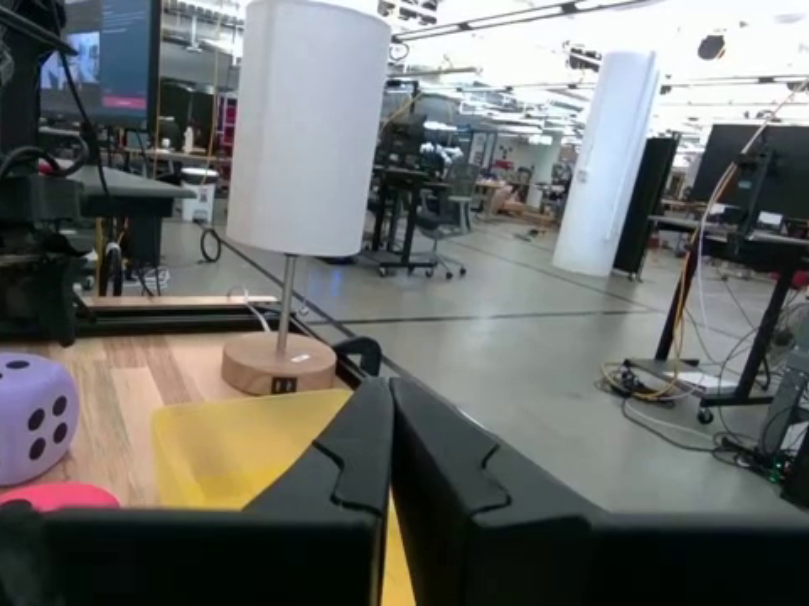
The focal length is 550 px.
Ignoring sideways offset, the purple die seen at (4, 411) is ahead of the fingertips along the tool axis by 25.1 cm.
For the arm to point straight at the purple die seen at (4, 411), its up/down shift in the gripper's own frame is 15.9 cm down.
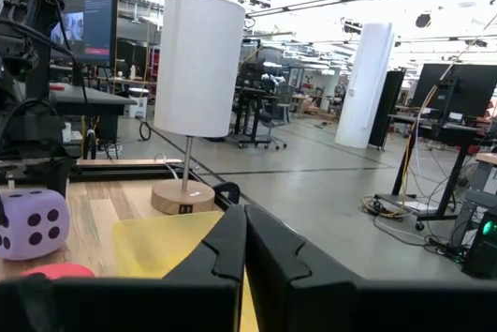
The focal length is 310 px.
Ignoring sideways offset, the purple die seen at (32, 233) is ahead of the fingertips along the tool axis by 25.5 cm.
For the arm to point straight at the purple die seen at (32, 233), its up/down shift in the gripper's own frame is 17.6 cm down.
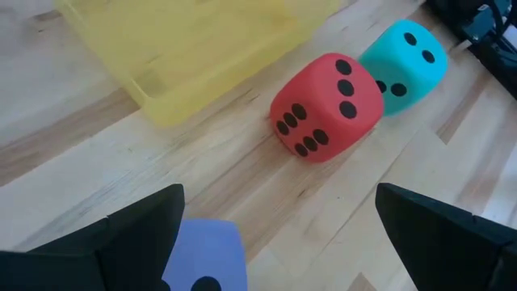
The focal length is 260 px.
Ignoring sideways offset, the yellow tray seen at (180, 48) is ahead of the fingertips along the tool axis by 20.5 cm.
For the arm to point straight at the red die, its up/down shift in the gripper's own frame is 1.4 cm up.
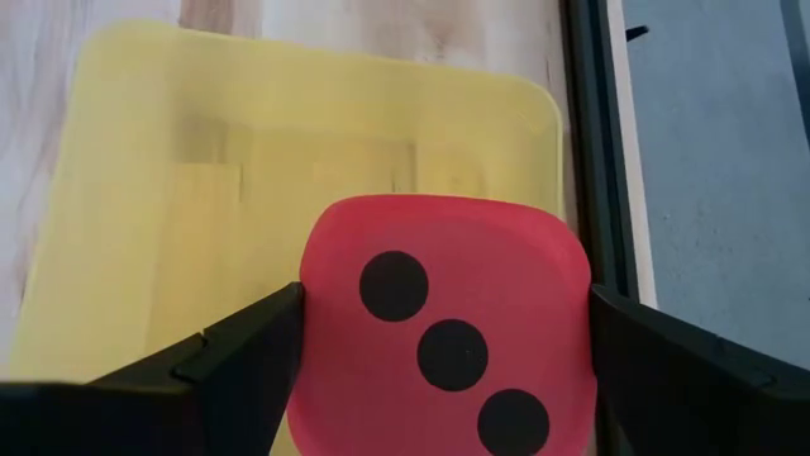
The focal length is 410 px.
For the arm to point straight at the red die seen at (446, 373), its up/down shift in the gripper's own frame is 1.2 cm down.
